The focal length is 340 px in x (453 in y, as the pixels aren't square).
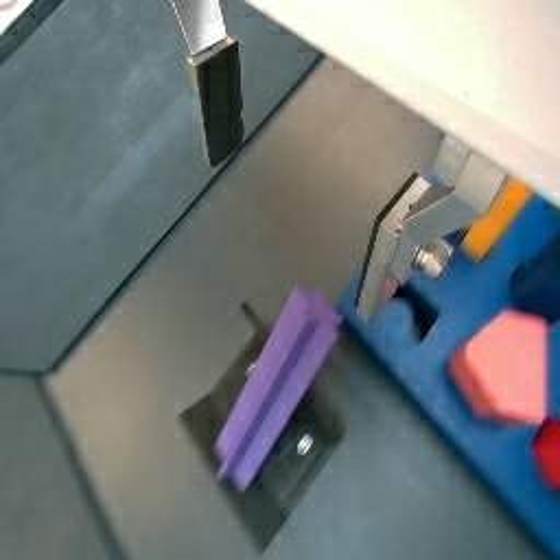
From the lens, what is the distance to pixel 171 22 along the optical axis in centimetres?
38.3

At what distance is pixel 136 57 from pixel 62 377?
0.29 meters

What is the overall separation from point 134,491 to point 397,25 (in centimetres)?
39.2

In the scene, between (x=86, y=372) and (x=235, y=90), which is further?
(x=86, y=372)

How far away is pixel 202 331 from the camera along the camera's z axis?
386 millimetres

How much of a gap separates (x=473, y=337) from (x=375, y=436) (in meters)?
0.13

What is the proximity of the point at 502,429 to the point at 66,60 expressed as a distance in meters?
0.49

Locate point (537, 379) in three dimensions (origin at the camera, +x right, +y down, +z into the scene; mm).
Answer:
(177, 50, 228)

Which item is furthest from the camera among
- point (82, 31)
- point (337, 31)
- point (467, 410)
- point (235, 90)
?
point (82, 31)

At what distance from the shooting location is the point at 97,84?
0.37 meters

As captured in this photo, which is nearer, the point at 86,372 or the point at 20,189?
the point at 20,189

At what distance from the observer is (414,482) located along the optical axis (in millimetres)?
313

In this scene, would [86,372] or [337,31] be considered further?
[86,372]

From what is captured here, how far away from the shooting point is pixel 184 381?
375 millimetres

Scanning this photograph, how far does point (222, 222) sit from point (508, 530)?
14.33 inches

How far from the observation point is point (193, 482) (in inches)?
13.65

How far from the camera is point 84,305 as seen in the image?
40.3cm

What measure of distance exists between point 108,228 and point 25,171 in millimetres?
91

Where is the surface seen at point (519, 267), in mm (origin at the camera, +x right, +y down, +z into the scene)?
(209, -8, 287)

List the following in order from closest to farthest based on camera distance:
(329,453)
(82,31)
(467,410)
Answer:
(467,410) → (329,453) → (82,31)

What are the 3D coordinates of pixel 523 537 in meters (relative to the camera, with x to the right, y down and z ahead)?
(0.211, 0.163, 0.286)

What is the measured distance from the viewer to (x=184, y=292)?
40.2cm

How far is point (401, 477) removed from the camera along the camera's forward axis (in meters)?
0.32
